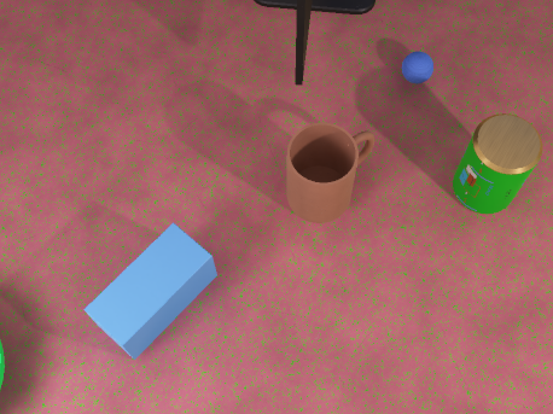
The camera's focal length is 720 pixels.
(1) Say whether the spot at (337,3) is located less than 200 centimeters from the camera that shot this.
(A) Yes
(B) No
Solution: A
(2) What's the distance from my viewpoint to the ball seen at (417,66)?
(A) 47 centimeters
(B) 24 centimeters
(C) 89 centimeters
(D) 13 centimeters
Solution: C
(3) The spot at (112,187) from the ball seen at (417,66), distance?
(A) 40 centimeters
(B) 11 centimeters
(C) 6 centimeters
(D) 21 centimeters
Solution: A
